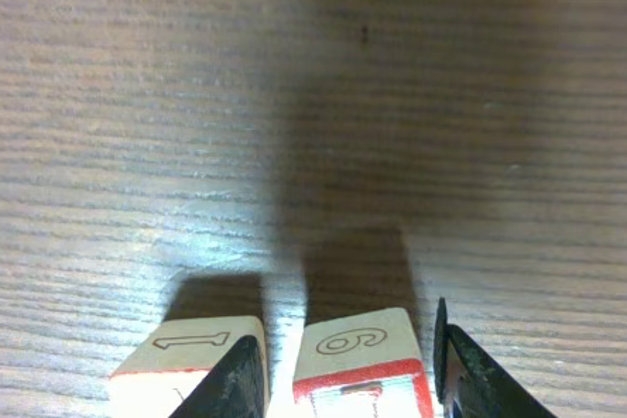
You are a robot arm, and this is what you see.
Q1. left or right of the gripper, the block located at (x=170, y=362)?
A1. Left

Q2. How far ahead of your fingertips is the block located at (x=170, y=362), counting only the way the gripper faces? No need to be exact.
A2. 1 centimeter

